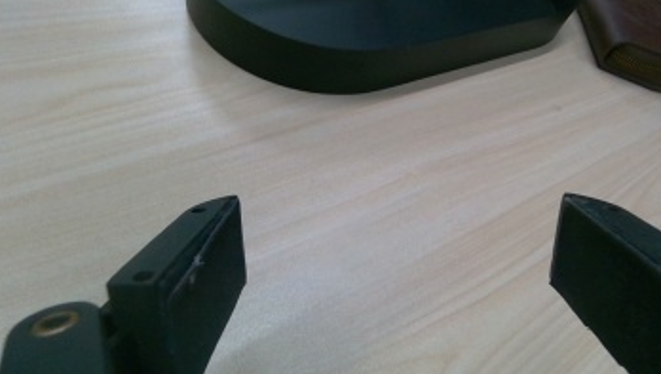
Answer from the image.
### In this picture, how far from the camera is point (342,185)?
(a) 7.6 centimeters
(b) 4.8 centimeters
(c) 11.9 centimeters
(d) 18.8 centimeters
(d)

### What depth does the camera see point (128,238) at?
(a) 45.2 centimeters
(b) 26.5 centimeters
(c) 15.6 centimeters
(c)

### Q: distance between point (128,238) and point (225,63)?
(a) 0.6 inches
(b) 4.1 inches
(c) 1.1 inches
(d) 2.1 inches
(b)

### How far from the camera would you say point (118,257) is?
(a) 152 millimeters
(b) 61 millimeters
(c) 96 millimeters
(a)

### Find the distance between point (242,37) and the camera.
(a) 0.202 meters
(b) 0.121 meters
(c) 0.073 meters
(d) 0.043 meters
(a)

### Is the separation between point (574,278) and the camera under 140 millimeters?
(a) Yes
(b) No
(a)

